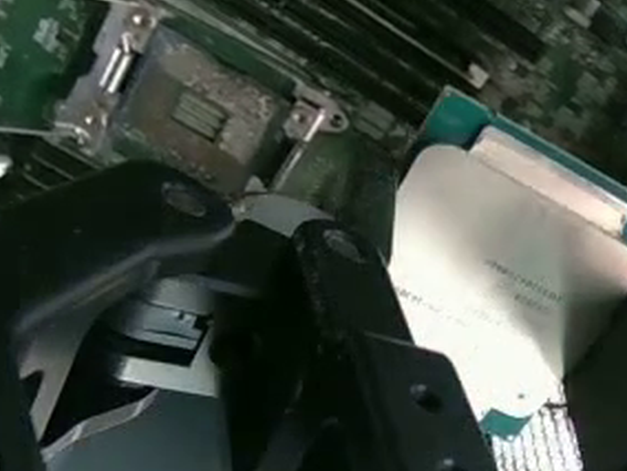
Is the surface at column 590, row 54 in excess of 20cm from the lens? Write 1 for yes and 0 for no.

1

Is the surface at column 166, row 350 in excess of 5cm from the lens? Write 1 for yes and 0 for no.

1

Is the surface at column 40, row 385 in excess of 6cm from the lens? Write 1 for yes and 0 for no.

1

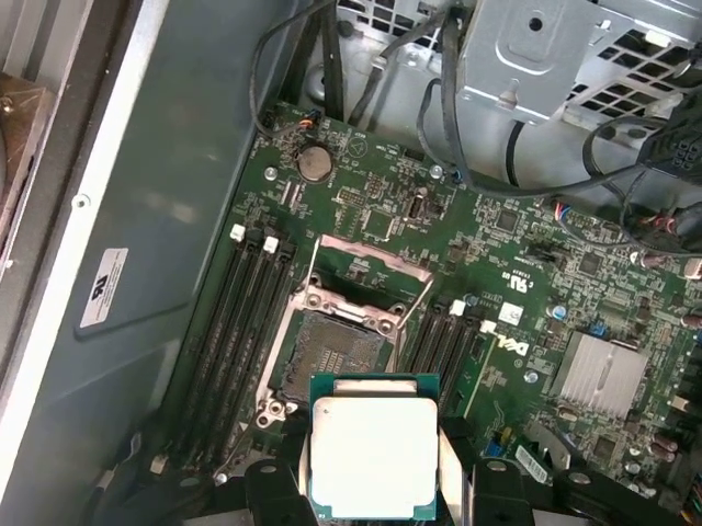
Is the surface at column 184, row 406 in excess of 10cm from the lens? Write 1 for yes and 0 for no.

1

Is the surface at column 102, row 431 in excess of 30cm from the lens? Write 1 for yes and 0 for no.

0

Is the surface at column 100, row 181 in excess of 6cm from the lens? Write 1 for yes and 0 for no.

1

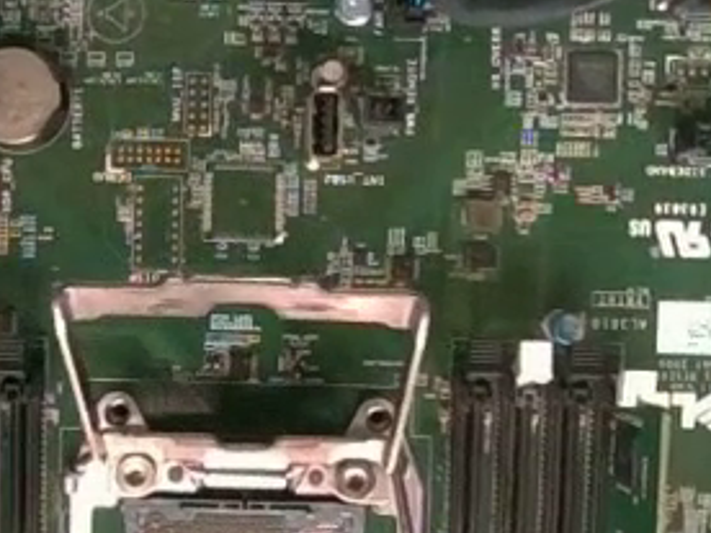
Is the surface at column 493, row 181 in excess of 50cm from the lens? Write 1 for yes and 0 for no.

0

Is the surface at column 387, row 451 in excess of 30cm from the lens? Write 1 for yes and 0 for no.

0

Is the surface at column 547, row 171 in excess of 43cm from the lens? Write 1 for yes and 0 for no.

0

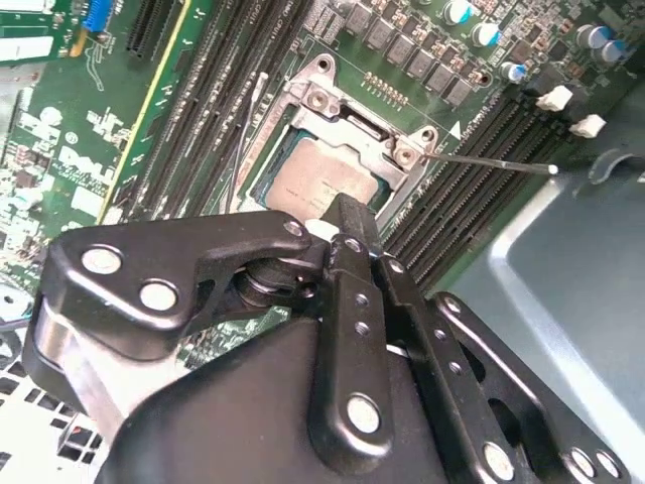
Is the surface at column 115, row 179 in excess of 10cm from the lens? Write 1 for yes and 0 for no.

1

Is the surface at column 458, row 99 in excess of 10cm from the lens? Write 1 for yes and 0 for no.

1

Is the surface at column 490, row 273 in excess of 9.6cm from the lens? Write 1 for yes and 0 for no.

1

